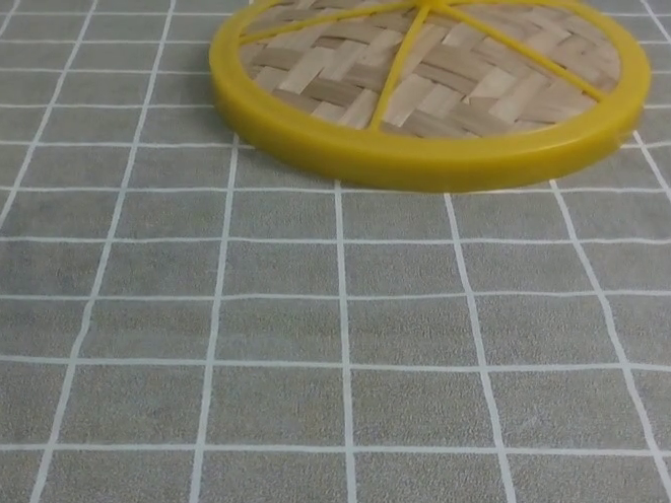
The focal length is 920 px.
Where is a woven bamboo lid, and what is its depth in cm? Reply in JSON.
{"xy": [508, 67], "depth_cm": 44.3}
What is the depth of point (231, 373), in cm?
32.8
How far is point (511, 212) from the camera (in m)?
0.405
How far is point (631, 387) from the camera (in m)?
0.320
